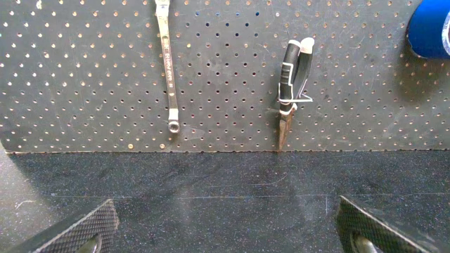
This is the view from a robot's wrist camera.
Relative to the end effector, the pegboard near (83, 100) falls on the left.
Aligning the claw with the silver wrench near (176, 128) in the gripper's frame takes 0.085 m to the left and 0.087 m down.
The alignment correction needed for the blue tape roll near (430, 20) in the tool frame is 0.238 m to the right and 0.068 m up.
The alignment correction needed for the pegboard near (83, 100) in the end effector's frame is 0.221 m to the left and 0.042 m down.
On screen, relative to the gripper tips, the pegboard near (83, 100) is higher.
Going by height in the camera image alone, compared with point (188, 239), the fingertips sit higher.
